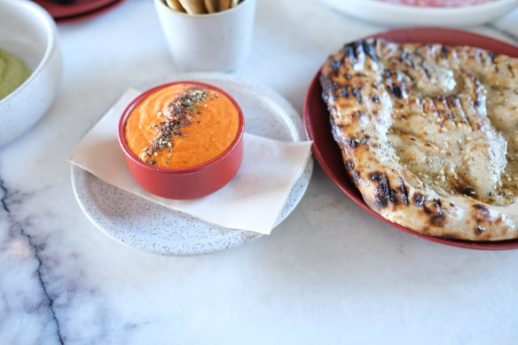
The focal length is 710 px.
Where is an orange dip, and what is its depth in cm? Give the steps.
Pixel: (182, 126)
Edges: (124, 137), (239, 115)
Span in the image = √((239 - 124)² + (137 - 115)²) = 117 px
Real span ≈ 8.2 cm
Distance = focal length × real span / span in the image = 710 × 8.2 / 117 = 49.8 cm
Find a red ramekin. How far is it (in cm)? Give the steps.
Pixel: (184, 176)
Edges: (125, 156), (240, 164)
Span in the image = √((240 - 125)² + (164 - 156)²) = 115 px
Real span ≈ 8.1 cm
Distance = focal length × real span / span in the image = 710 × 8.1 / 115 = 50.0 cm
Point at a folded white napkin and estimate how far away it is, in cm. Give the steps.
Pixel: (215, 207)
Edges: (75, 150), (288, 191)
Span in the image = √((288 - 75)² + (191 - 150)²) = 217 px
Real span ≈ 15.9 cm
Distance = focal length × real span / span in the image = 710 × 15.9 / 217 = 52.0 cm
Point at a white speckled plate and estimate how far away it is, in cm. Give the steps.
Pixel: (175, 223)
Edges: (111, 236), (295, 110)
Span in the image = √((295 - 111)² + (236 - 110)²) = 223 px
Real span ≈ 16.0 cm
Distance = focal length × real span / span in the image = 710 × 16.0 / 223 = 50.9 cm
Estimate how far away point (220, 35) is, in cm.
58.0
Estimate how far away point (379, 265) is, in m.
0.498
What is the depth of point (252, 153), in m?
0.540
